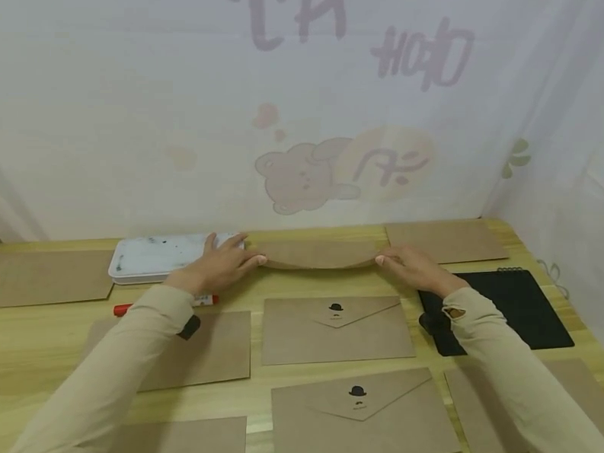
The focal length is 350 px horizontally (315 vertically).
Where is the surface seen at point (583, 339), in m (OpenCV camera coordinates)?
(0.442, 0.197, 0.536)

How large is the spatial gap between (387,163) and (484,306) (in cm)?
29.2

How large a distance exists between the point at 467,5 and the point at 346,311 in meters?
0.50

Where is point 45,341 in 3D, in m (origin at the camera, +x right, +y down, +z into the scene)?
(-0.335, 0.167, 0.503)

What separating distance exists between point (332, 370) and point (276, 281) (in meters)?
0.17

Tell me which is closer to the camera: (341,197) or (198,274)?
(198,274)

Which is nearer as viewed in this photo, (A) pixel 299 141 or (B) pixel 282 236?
(A) pixel 299 141

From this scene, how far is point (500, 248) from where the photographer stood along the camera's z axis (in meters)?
0.67

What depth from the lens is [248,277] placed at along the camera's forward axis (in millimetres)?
597

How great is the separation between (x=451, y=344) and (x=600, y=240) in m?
0.28

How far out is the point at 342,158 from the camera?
1.900 feet

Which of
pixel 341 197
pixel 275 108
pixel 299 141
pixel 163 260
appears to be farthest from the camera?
pixel 341 197

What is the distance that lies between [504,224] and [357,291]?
1.213 feet

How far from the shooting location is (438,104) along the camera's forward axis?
51.4 cm

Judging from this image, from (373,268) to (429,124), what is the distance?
0.28m

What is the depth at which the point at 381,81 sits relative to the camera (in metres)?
0.48

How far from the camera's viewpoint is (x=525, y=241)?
67.3cm

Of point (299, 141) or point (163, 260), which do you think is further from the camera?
point (163, 260)

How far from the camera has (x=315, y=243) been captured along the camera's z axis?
660 millimetres

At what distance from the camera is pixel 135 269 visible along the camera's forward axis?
577mm

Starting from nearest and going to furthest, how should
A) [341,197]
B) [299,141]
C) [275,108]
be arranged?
1. [275,108]
2. [299,141]
3. [341,197]

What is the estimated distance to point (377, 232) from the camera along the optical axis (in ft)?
2.28

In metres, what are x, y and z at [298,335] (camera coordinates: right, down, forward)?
(-0.004, 0.178, 0.538)
